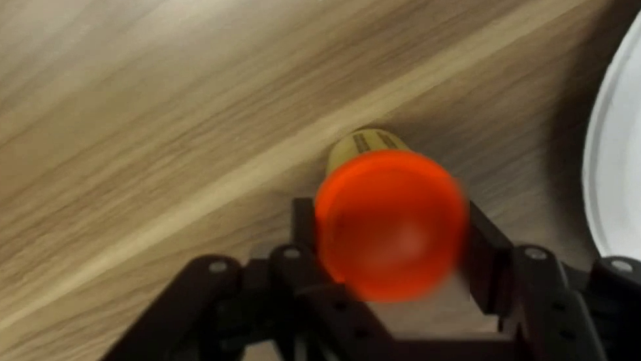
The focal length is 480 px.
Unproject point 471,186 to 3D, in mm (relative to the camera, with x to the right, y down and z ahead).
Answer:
(67, 2, 219)

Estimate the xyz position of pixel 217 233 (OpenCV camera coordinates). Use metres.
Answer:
(-0.050, 0.025, 0.228)

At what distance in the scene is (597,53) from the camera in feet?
0.640

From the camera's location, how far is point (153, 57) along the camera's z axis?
194 mm

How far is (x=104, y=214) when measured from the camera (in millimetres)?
224

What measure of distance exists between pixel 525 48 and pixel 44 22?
19.4 centimetres

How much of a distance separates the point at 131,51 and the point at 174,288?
4.88 inches

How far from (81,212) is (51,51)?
0.248ft

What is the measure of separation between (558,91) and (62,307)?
259mm

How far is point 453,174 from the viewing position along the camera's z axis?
0.216 meters

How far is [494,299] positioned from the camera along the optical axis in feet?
0.449

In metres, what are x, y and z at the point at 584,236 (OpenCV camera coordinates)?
(0.122, 0.026, 0.230)

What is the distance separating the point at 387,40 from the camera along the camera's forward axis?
0.192m

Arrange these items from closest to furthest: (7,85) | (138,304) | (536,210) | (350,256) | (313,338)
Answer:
(313,338) < (350,256) < (7,85) < (536,210) < (138,304)

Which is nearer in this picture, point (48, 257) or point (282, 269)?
point (282, 269)

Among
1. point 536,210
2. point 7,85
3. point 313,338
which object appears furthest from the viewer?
point 536,210

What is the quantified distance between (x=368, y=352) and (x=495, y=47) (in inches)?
5.94

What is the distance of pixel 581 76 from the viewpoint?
0.199 meters

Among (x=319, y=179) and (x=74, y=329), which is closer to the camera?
(x=319, y=179)

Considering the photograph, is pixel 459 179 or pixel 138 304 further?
pixel 138 304

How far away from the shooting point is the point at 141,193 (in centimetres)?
22.0

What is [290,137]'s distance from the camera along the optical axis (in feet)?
0.685

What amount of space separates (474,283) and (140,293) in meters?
0.170
